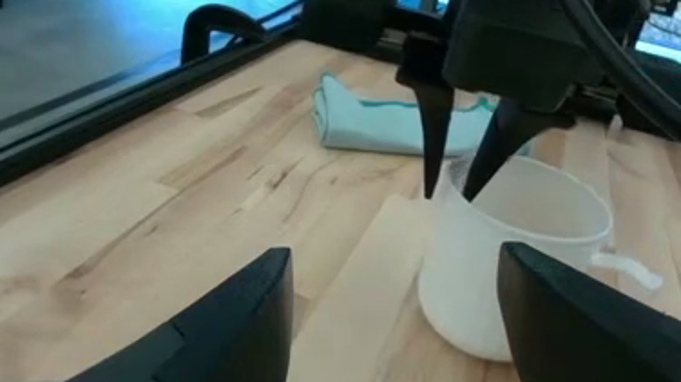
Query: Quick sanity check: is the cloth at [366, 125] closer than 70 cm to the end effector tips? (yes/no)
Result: yes
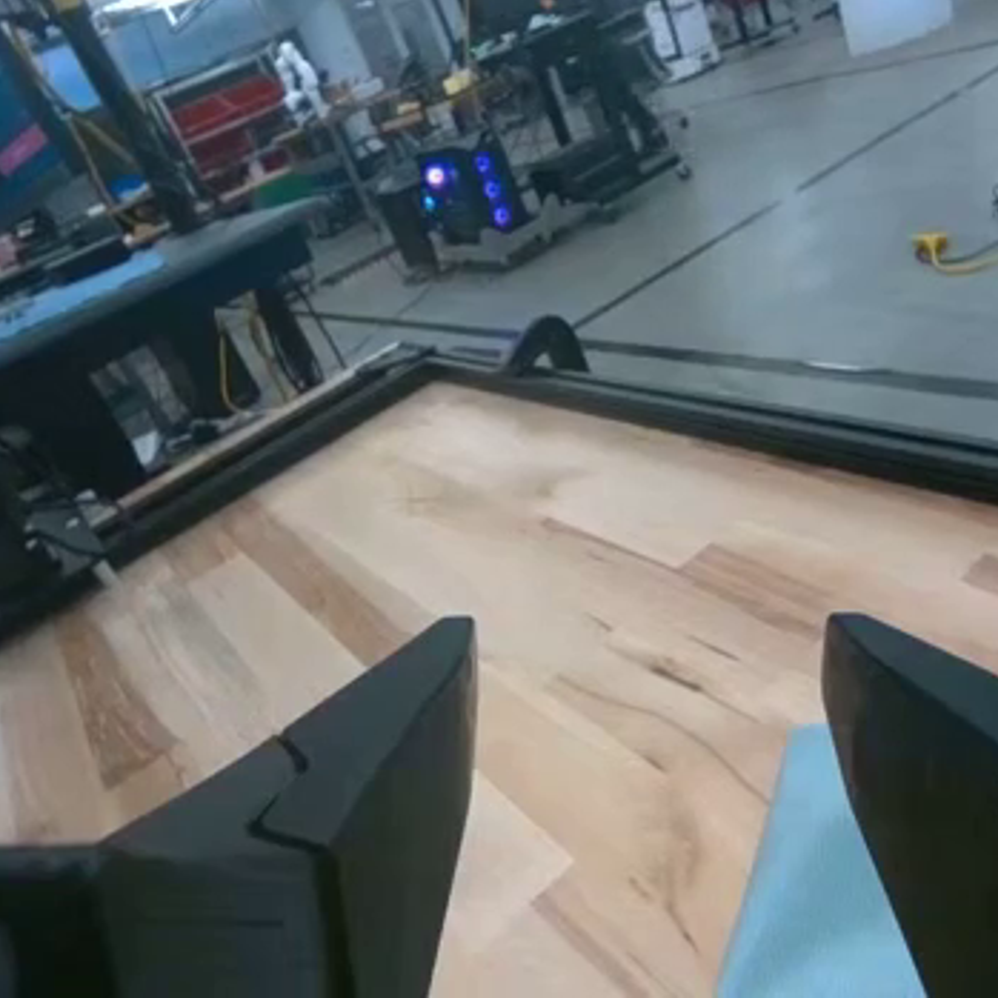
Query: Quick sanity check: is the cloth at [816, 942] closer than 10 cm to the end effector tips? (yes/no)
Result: no
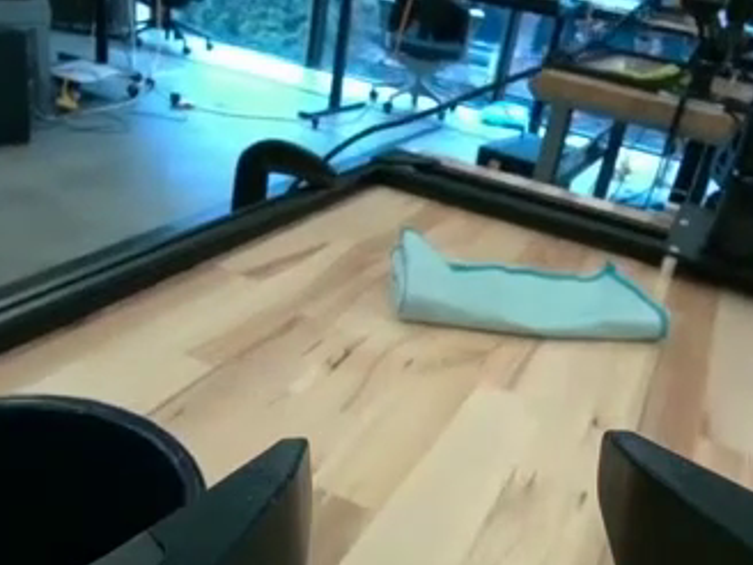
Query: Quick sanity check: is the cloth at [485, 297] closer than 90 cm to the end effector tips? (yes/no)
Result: yes
